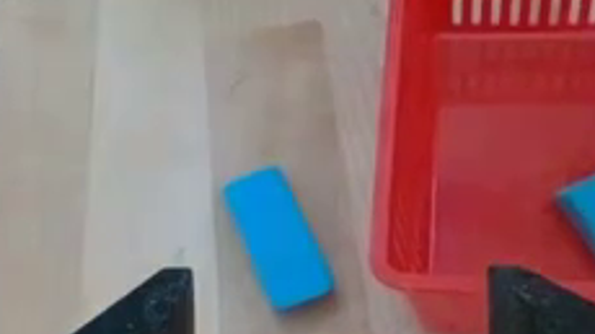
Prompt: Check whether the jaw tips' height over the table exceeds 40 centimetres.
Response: no

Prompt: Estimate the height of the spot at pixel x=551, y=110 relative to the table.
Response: 0.0 centimetres

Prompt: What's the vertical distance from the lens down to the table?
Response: 24.4 centimetres

